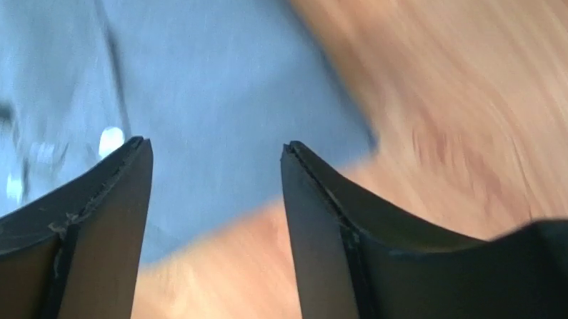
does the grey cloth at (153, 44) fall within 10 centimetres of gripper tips Yes
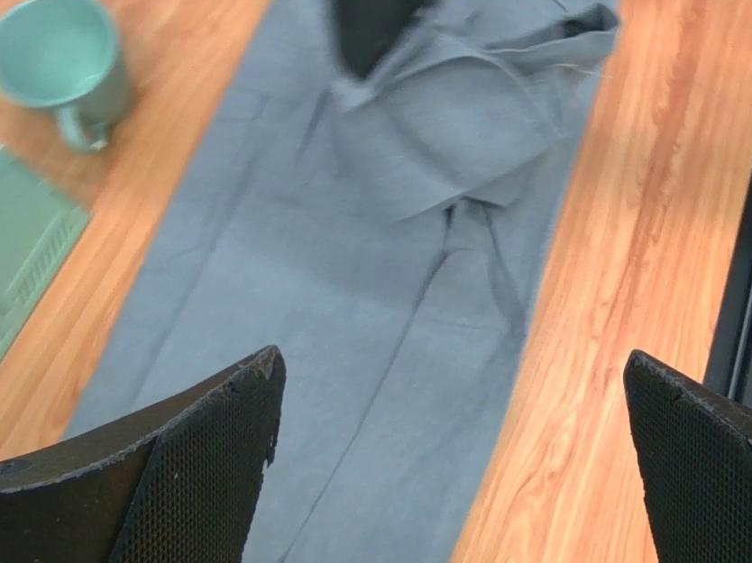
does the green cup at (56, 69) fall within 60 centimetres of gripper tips Yes
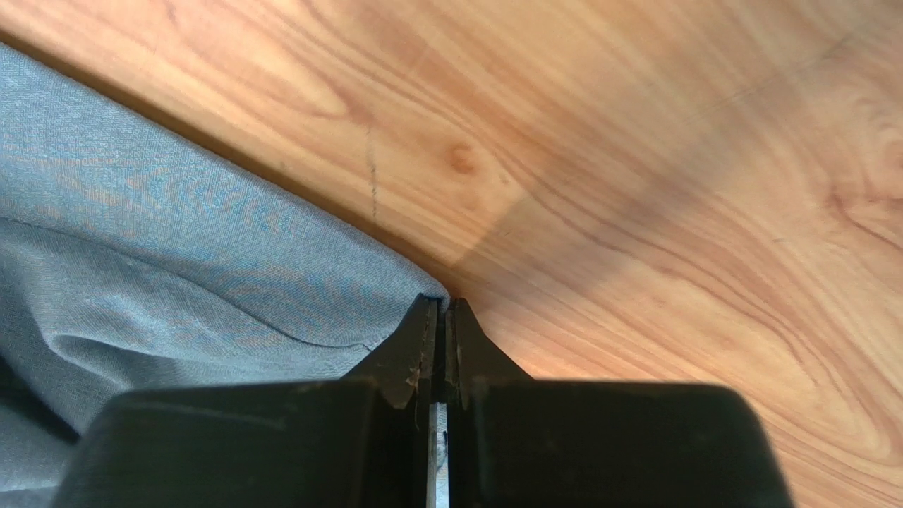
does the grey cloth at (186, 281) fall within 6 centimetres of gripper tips No
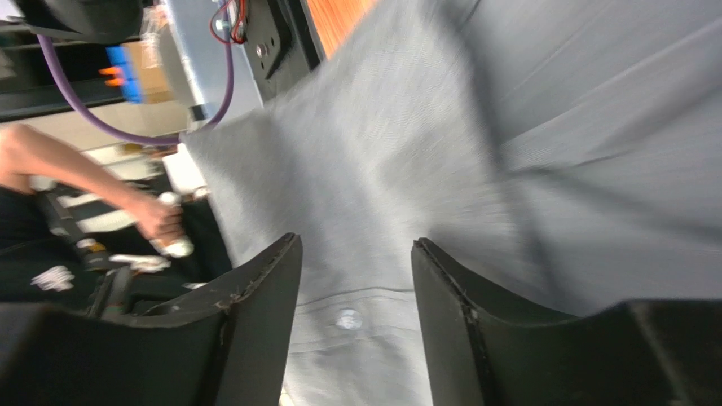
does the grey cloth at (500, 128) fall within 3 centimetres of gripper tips No
